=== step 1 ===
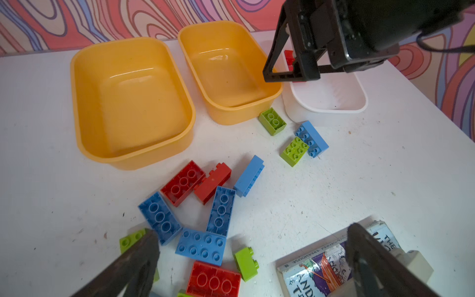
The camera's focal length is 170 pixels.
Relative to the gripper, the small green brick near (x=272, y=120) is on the right.
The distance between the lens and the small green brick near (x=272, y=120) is 13.7 in.
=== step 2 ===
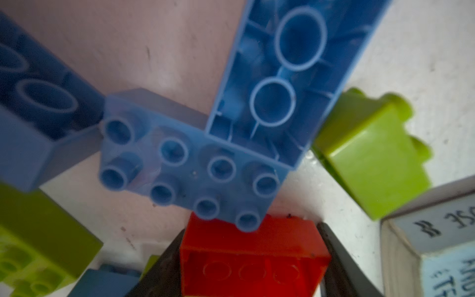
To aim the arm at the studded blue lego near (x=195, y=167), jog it 0.6 in left and 2.2 in up.
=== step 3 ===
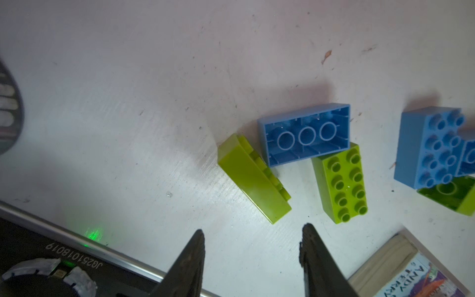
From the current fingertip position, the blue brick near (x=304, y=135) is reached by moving 2.0 in right, 1.5 in up and 2.1 in forward.
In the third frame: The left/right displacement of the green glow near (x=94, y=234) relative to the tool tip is 5.0 in left.
